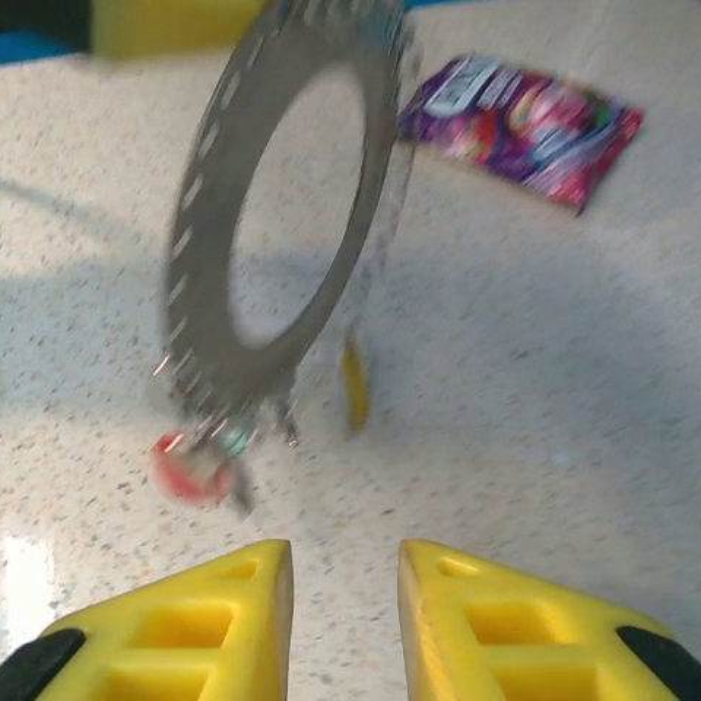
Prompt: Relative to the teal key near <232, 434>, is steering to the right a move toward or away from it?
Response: Away from.

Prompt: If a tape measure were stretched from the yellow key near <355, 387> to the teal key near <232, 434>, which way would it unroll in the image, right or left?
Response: Left.

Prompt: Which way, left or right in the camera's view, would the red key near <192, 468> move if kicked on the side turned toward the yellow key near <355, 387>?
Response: Left.

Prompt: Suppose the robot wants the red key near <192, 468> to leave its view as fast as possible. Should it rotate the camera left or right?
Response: Right.

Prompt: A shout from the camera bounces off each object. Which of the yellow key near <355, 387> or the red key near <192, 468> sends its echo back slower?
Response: The yellow key.

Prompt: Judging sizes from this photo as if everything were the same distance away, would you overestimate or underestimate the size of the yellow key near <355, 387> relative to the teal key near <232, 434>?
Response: Underestimate.

